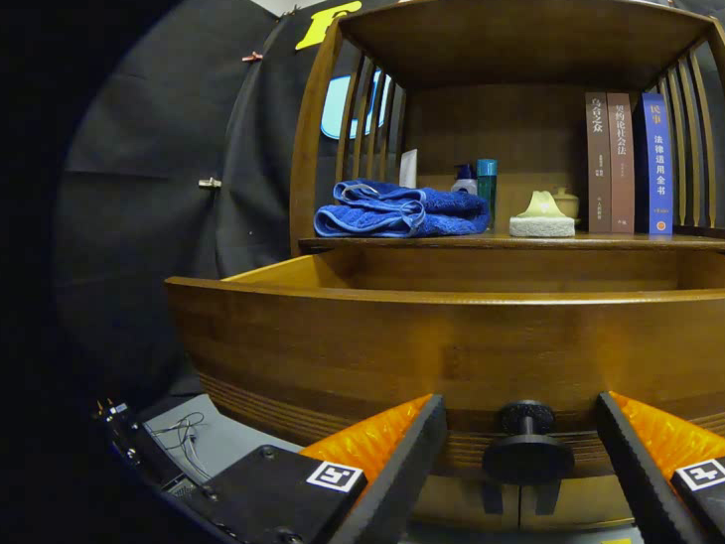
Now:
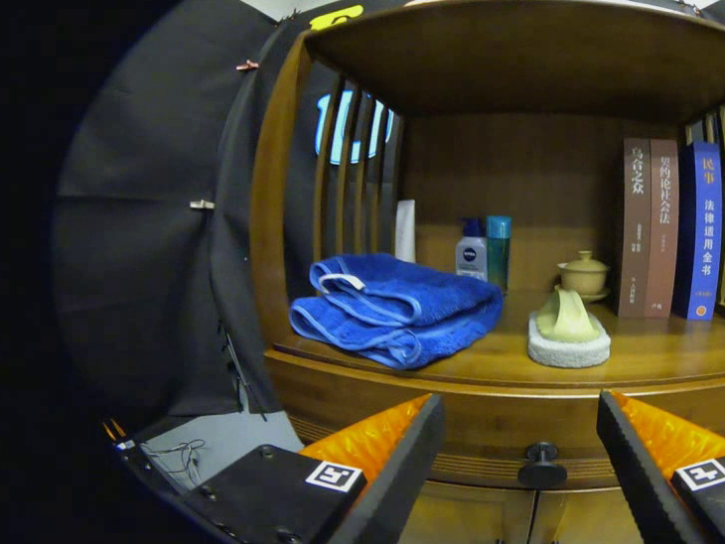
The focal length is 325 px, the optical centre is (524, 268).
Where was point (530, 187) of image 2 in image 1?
[513, 141]
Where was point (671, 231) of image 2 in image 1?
[628, 161]
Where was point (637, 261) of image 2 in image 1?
[601, 184]
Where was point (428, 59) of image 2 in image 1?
[431, 38]
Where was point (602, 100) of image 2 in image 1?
[570, 70]
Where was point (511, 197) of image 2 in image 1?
[498, 150]
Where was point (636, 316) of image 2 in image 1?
[604, 230]
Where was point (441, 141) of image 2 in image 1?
[438, 108]
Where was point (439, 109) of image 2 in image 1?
[436, 82]
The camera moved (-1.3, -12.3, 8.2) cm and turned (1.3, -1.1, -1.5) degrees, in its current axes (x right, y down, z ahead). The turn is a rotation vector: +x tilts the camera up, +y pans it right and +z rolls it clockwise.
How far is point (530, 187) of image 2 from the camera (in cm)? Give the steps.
Match in image 1: (513, 141)
Lens distortion: too large to triangulate
Depth by eye ≈ 54.9 cm
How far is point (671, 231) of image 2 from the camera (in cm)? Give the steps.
Match in image 1: (628, 161)
Lens distortion: too large to triangulate
Depth by eye ≈ 38.9 cm
